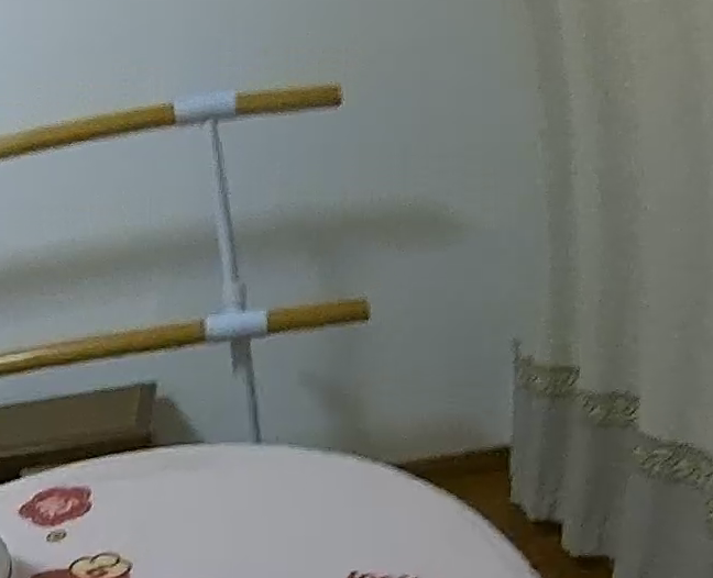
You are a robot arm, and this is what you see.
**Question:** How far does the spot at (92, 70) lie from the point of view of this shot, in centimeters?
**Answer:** Looks like 151.3 centimeters.

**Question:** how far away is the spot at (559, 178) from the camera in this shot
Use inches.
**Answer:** The spot at (559, 178) sits about 54.7 inches away.

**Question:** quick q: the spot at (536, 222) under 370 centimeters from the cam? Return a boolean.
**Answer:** true

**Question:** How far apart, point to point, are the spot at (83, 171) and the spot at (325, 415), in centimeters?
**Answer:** Straight line: 89.5 centimeters.

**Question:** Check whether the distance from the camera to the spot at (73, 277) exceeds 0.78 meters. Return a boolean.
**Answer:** true

